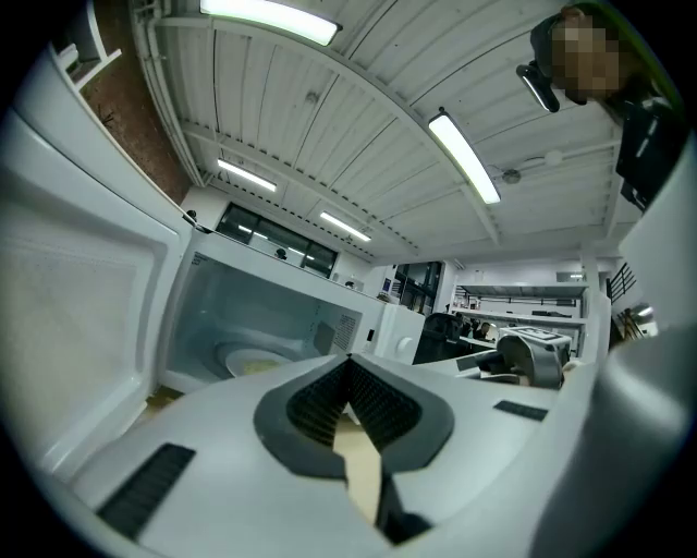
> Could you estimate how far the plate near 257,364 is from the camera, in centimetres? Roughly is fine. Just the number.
26
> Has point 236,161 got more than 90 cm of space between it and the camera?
yes
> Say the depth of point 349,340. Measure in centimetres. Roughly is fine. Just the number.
30
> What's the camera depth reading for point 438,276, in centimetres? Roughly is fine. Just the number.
414
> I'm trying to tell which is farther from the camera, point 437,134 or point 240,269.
point 437,134
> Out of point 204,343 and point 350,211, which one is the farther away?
point 350,211
